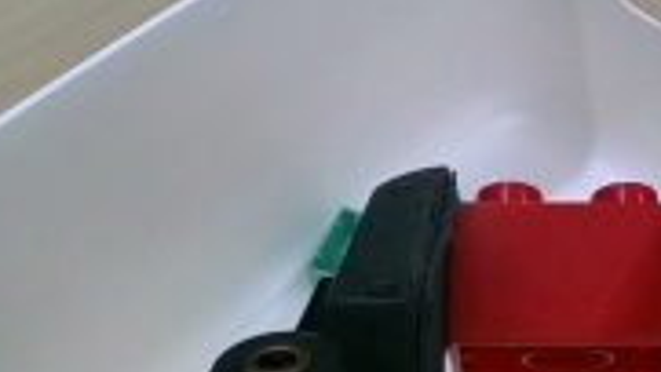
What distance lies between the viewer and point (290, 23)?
0.248m

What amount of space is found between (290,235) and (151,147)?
9.1 centimetres

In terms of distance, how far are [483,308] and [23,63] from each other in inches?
14.51

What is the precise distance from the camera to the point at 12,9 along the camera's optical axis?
438 mm

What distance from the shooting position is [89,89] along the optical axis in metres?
0.208

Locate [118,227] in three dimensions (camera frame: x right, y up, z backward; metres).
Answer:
(-0.057, -0.012, -0.240)

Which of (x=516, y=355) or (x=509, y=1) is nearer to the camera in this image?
(x=516, y=355)

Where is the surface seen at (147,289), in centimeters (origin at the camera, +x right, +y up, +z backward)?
(-5.4, -3.2, -26.4)

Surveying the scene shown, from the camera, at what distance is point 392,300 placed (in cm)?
7.3

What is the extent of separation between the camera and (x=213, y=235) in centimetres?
27.8

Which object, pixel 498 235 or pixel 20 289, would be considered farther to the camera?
pixel 20 289

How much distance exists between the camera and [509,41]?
332 millimetres

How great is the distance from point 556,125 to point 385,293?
299mm

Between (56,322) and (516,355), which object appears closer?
(516,355)

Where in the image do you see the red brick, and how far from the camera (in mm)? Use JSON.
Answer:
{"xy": [575, 297], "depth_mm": 89}

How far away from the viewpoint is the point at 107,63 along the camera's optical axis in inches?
8.19

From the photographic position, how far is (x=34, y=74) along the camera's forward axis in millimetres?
411
